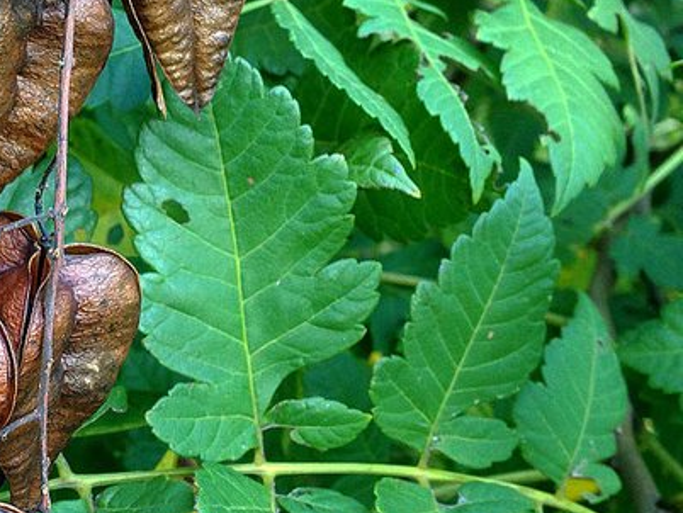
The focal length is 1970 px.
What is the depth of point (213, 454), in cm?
34.1
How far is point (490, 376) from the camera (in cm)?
36.5
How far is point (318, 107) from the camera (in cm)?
37.7
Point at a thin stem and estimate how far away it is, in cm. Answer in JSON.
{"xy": [56, 242], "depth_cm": 27.9}
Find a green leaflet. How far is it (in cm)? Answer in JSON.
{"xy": [240, 259], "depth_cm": 34.3}
